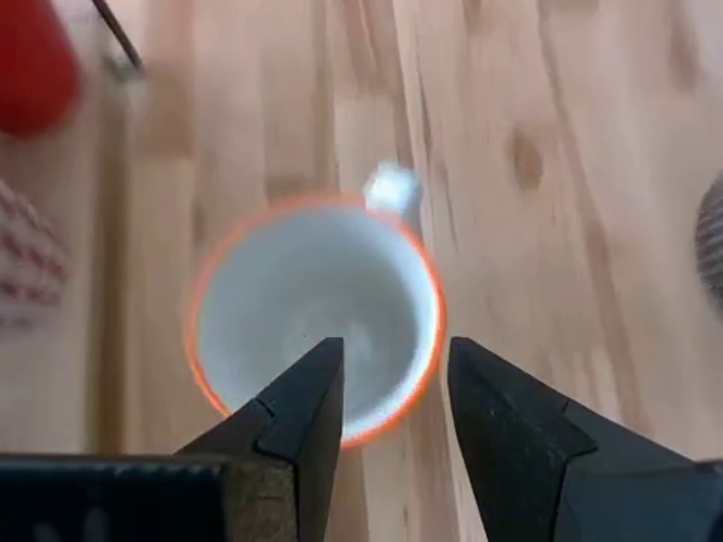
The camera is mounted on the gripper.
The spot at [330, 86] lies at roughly 318 millimetres from the camera.
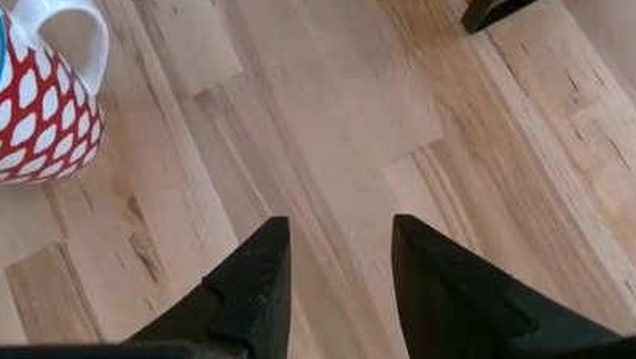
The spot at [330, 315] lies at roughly 276 millimetres from the camera.
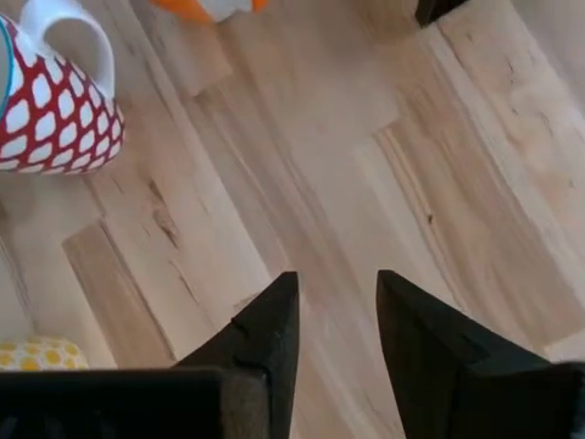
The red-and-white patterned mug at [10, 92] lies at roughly 186 millimetres from the camera.
